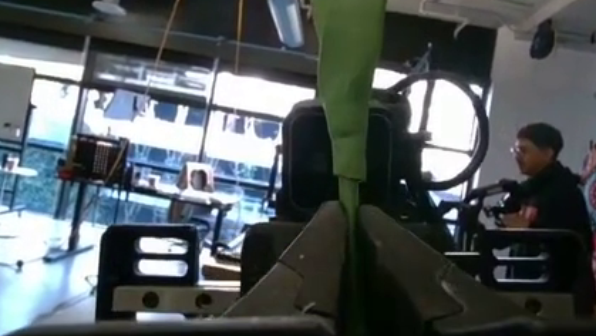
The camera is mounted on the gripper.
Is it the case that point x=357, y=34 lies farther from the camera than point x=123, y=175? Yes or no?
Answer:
no
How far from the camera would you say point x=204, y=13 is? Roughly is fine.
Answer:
482 cm
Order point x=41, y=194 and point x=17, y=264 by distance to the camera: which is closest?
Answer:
point x=17, y=264
